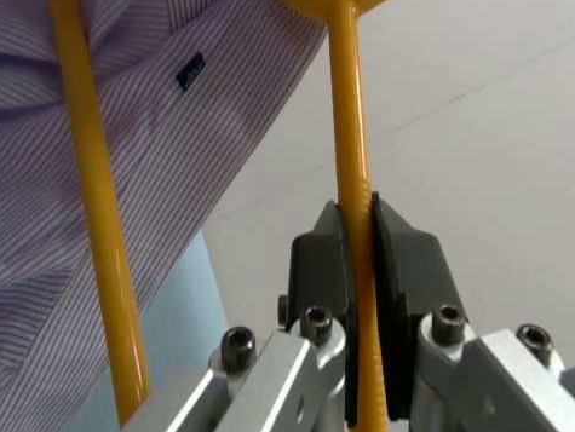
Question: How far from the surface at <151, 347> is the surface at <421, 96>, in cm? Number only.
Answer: 49.8

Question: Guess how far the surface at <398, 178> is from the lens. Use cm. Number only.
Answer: 61.5

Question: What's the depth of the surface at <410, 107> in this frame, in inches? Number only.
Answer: 25.0

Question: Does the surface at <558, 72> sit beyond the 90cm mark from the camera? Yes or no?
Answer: no

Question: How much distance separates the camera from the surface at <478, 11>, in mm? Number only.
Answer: 651

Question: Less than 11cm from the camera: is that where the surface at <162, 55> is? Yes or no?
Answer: no

